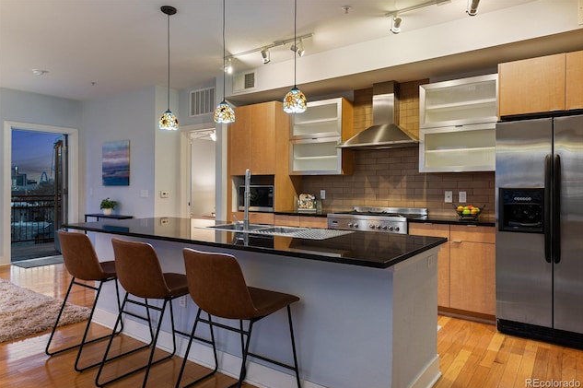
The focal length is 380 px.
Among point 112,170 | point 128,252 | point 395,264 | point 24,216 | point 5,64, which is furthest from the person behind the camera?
point 24,216

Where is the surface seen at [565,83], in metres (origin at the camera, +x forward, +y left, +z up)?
(3.09, -2.19, 0.89)

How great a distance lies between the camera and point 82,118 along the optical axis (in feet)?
23.1

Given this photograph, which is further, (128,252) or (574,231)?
(574,231)

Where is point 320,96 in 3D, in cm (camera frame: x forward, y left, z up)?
(508, -39, 129)

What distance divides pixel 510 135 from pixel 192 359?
10.1 feet

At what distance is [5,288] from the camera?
4537 mm

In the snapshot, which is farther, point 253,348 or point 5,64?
point 5,64

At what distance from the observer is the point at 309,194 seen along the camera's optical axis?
526 cm

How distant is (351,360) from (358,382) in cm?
11

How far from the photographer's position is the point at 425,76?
419cm

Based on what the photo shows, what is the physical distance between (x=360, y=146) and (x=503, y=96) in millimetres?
1501

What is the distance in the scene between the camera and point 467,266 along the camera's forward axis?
3572 mm

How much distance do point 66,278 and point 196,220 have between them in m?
2.77

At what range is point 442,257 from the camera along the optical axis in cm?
371

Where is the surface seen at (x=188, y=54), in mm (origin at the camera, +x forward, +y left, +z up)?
(4509, 1212, 1633)

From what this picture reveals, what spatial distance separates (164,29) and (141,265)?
8.56ft

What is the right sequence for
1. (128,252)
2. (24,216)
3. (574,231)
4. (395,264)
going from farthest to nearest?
(24,216), (574,231), (128,252), (395,264)

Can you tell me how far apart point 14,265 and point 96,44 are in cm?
391

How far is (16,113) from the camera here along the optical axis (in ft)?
20.2

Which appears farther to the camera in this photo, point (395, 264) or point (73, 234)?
point (73, 234)

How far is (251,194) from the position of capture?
5.15m

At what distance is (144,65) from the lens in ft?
16.3
